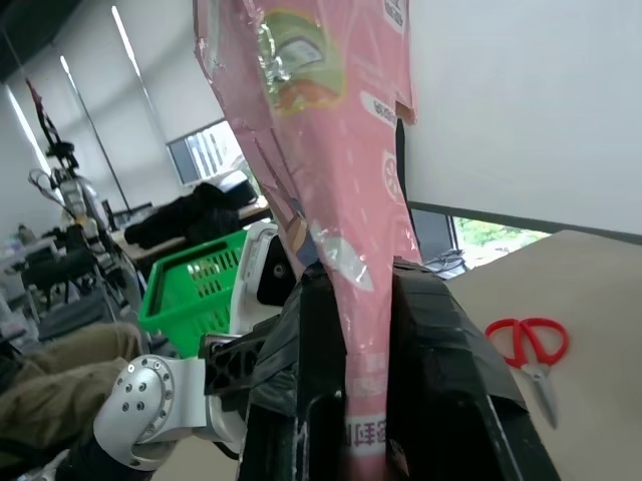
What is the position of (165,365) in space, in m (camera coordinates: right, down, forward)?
(-0.104, 0.085, 0.271)

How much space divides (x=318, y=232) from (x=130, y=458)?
0.276 m

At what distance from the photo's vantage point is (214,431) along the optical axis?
0.824ft

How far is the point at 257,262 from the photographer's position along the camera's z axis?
0.728 ft

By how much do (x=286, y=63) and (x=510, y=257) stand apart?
64.9 cm

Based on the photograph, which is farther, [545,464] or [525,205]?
[525,205]

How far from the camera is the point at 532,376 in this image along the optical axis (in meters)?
0.384

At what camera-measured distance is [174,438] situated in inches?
10.40

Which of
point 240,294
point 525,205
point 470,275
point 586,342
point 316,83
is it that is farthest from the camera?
point 525,205

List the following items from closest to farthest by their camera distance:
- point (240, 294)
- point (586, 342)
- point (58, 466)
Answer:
point (240, 294) → point (58, 466) → point (586, 342)

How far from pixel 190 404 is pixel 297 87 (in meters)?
0.238

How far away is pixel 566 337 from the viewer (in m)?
0.413

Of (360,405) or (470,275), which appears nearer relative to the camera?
(360,405)

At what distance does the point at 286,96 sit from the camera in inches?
2.79

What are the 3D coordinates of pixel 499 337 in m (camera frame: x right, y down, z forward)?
(0.209, 0.109, 0.451)

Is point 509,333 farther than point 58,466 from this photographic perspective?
Yes

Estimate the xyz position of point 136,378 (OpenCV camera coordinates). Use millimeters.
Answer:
(-122, 93, 268)

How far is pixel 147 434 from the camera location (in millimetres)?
258

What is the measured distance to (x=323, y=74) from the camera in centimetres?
7.1

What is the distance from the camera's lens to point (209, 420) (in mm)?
249

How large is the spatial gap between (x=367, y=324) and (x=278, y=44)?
0.174 feet

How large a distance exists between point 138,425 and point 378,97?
265 mm

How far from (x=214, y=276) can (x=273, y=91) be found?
0.758 metres
